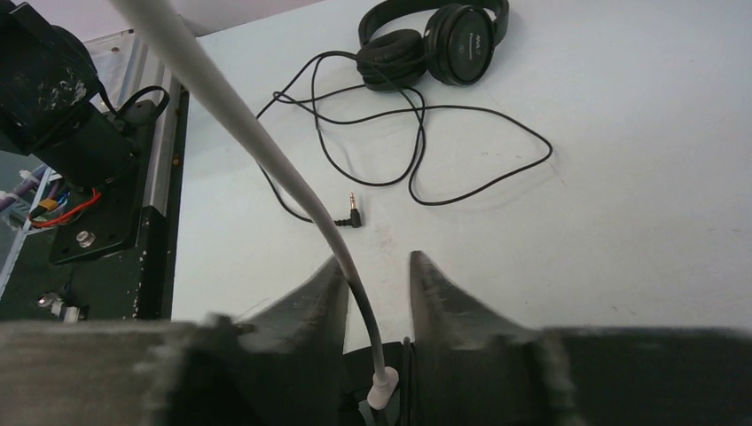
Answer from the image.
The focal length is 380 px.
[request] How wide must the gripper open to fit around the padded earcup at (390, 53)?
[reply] ~63mm
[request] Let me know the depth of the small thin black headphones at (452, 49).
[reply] ~329mm
